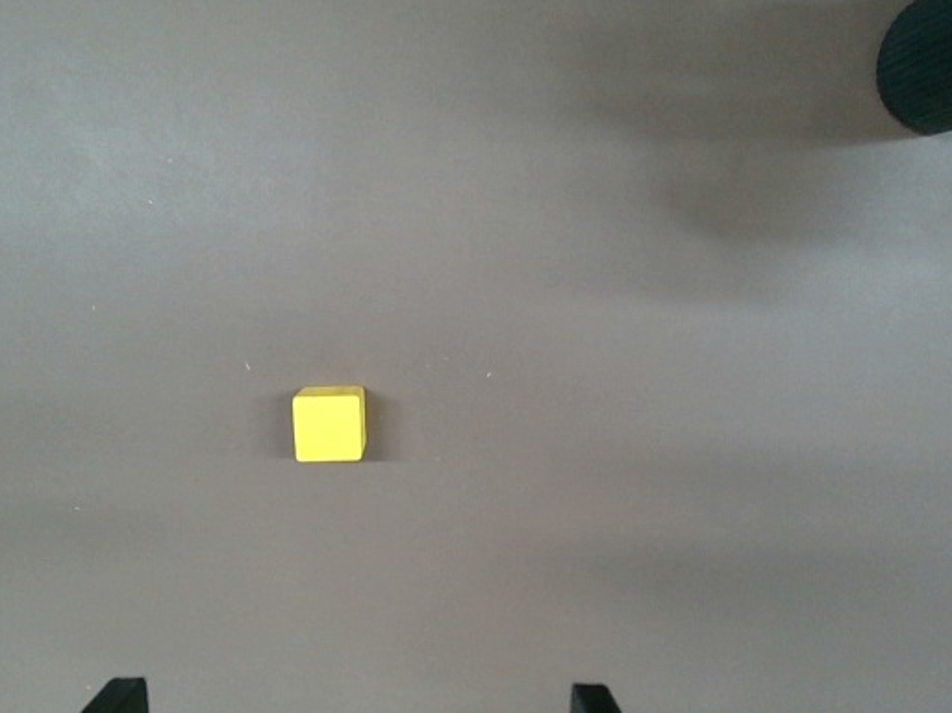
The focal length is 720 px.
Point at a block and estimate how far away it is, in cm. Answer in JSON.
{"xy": [328, 413], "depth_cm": 52.8}
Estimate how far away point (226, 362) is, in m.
0.573
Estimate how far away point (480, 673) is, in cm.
63.0
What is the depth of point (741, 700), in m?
0.627
